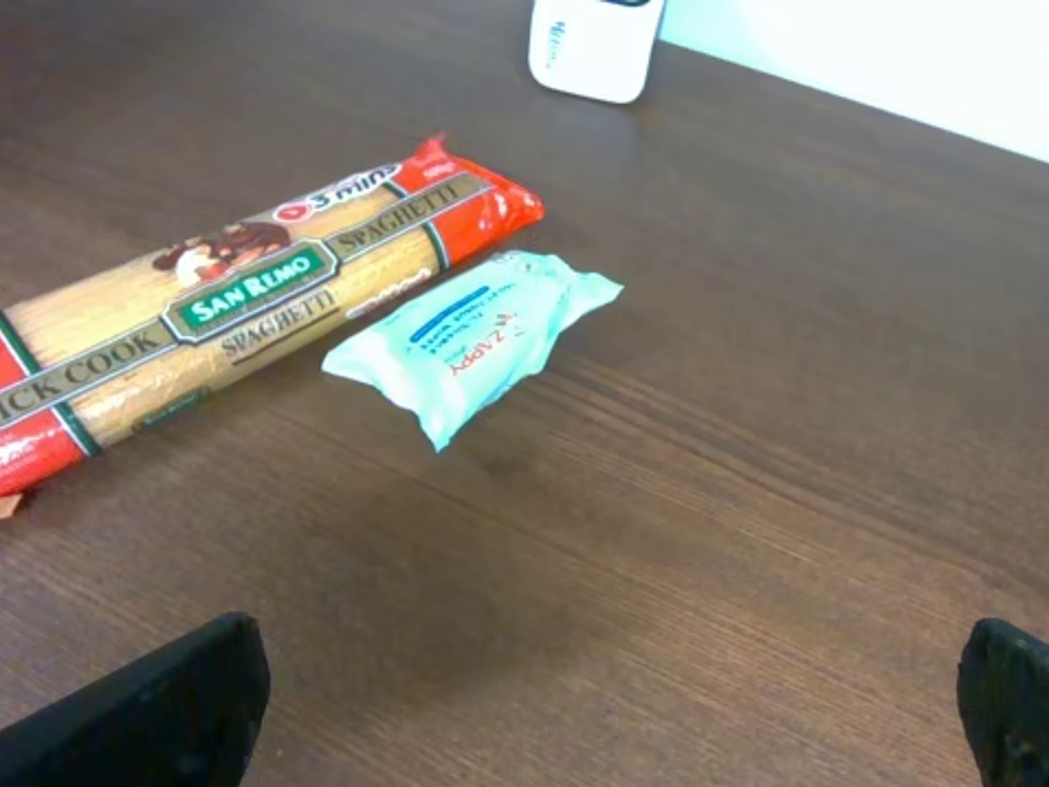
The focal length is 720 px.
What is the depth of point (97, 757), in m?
0.065
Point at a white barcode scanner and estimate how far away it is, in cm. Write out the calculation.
Location: (590, 64)
Edge pixels: (531, 51), (652, 51)
Span in pixels = 652 - 531 = 121 px
True span: about 9.1 cm
Distance = focal length * true span / span in pixels = 720 * 9.1 / 121 = 54.1 cm
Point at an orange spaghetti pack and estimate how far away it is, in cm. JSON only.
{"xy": [53, 374], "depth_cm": 28.9}
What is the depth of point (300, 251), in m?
0.346
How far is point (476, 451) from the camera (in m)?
0.330
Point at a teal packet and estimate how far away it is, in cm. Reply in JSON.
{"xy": [465, 341], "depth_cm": 32.5}
